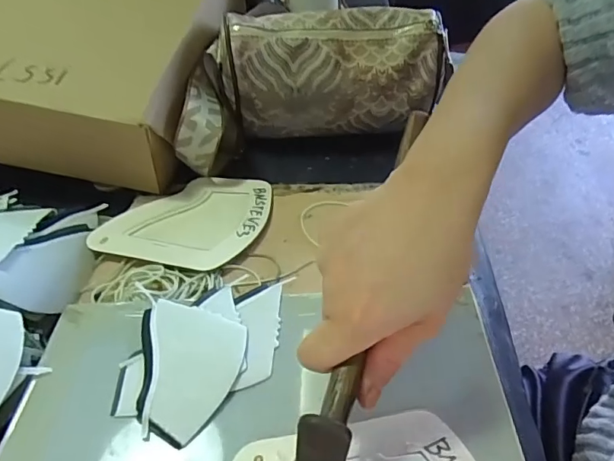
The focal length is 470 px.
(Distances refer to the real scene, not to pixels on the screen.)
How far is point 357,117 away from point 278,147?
10.0 centimetres

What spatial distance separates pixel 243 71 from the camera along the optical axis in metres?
0.457

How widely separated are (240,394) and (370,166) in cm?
31.0

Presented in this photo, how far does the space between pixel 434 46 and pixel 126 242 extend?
34.5 cm

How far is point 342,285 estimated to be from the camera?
229 mm

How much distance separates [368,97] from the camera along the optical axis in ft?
1.579

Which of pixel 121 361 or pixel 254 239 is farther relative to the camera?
pixel 254 239

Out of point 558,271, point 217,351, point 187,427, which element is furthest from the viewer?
point 558,271

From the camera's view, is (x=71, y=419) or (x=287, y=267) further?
(x=287, y=267)

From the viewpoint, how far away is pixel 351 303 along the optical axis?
0.730 ft

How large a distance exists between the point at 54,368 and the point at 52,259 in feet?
0.328

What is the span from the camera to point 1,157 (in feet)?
1.517

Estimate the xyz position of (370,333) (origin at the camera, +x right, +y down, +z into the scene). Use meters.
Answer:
(0.031, 0.049, 0.224)

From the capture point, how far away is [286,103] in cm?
48.3

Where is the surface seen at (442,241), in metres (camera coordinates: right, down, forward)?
(0.068, 0.005, 0.229)

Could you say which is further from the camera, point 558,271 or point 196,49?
point 558,271

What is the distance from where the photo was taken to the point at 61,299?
37.6 centimetres

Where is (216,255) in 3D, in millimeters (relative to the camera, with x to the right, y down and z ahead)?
(-72, 19, 390)

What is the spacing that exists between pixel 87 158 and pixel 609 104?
432mm

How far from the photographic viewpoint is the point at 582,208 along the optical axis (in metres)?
1.615

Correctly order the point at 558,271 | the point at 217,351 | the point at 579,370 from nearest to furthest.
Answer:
the point at 217,351, the point at 579,370, the point at 558,271

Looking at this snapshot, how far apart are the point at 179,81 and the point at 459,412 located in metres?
0.382

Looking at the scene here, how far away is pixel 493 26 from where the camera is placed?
1.071ft
